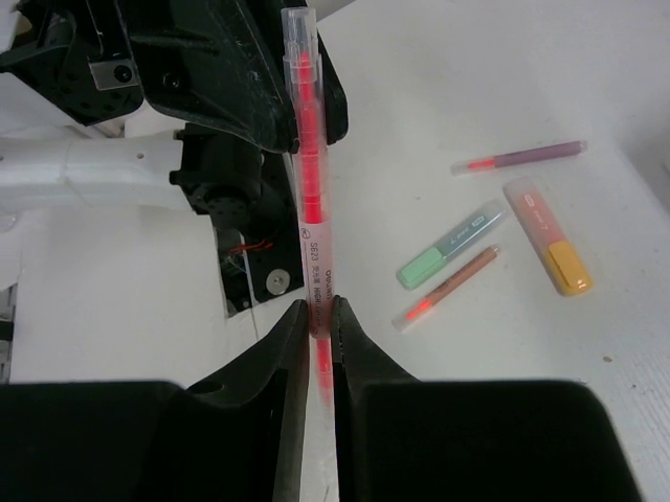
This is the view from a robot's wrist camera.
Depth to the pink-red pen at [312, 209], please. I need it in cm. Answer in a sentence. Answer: Along the camera's viewing axis, the pink-red pen at [312, 209] is 12.2 centimetres out.
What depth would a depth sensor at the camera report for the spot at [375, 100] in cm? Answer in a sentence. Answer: Along the camera's viewing axis, the spot at [375, 100] is 49.5 centimetres out.
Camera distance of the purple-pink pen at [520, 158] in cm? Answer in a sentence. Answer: In camera coordinates, the purple-pink pen at [520, 158] has a depth of 39.9 centimetres.
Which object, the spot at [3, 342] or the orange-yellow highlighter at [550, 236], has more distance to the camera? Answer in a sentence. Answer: Between the orange-yellow highlighter at [550, 236] and the spot at [3, 342], the one that lies farther from the camera is the spot at [3, 342].
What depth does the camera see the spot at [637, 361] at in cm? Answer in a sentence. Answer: From where the picture was taken, the spot at [637, 361] is about 31.5 centimetres away.
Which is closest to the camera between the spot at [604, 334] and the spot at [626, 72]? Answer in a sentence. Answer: From the camera's viewpoint, the closer of the spot at [604, 334] and the spot at [626, 72] is the spot at [604, 334].
